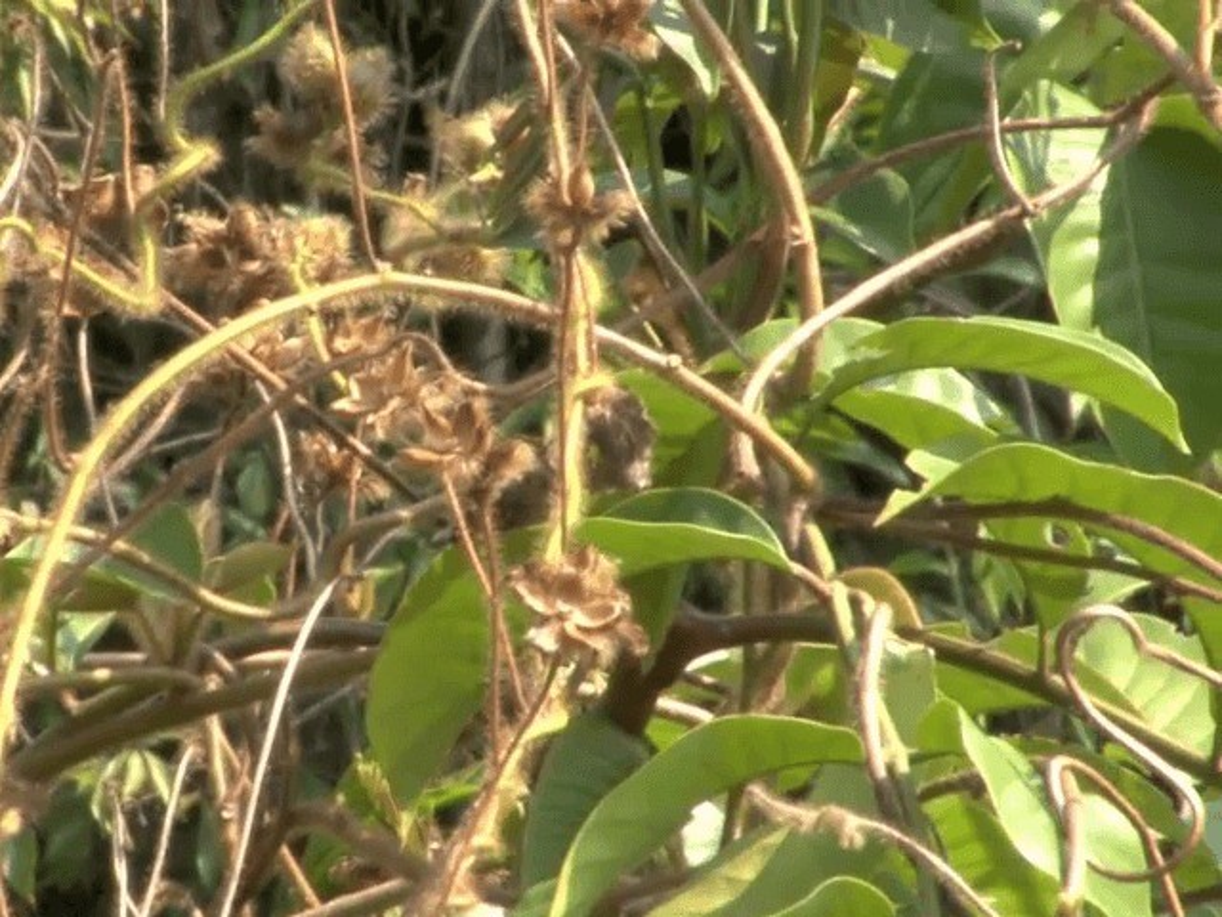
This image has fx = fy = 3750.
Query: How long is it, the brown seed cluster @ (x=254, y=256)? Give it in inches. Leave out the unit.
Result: 1.6
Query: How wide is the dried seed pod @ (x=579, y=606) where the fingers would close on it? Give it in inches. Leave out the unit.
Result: 1.1
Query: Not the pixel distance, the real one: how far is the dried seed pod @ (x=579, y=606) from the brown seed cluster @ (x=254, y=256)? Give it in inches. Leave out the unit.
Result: 7.9
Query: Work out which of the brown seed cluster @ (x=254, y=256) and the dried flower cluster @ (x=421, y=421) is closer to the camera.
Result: dried flower cluster
